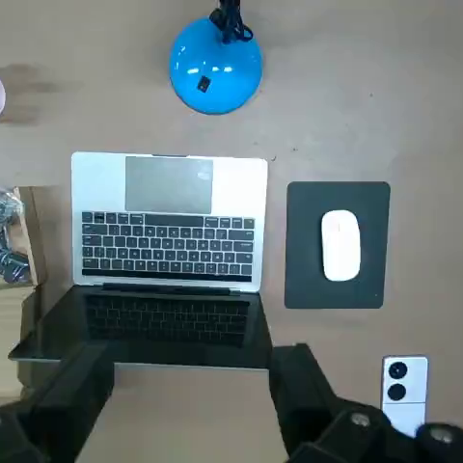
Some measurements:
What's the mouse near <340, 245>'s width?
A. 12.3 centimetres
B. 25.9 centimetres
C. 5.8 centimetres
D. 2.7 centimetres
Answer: C.
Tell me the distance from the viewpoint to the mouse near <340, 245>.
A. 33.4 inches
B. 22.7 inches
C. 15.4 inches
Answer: B.
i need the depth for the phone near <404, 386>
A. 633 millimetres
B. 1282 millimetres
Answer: A.
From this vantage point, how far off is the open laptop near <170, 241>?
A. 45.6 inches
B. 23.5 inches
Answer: B.
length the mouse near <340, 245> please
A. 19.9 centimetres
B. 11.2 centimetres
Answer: B.
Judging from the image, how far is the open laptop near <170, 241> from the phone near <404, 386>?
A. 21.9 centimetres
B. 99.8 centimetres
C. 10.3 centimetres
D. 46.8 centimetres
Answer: D.
